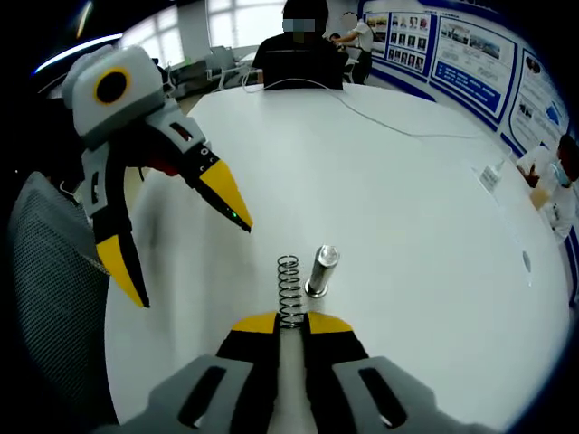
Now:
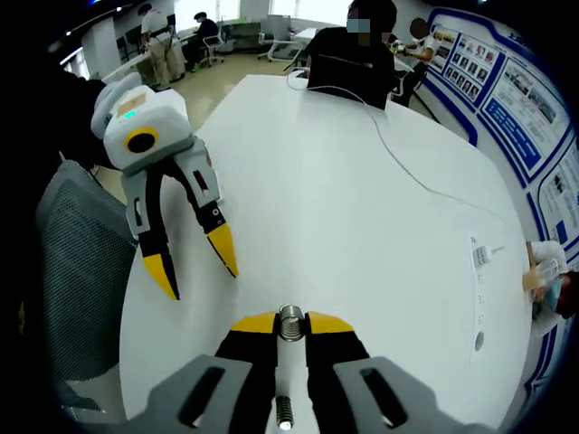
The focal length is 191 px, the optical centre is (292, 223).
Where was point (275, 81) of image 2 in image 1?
[232, 91]
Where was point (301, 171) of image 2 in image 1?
[281, 144]
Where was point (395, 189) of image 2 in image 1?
[382, 139]
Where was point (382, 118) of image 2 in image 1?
[344, 94]
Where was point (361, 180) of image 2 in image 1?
[345, 138]
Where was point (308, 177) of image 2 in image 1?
[291, 147]
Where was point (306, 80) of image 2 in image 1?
[261, 85]
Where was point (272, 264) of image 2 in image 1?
[279, 235]
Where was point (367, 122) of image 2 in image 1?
[331, 100]
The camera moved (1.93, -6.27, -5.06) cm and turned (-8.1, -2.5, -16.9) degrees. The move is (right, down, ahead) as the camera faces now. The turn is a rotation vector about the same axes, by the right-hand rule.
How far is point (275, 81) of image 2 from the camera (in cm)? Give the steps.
Same point in image 1: (232, 91)
Lens distortion: too large to triangulate
Depth ≈ 43.9 cm
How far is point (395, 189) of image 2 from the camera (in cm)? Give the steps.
Same point in image 1: (382, 139)
Lens distortion: too large to triangulate
Depth ≈ 28.9 cm
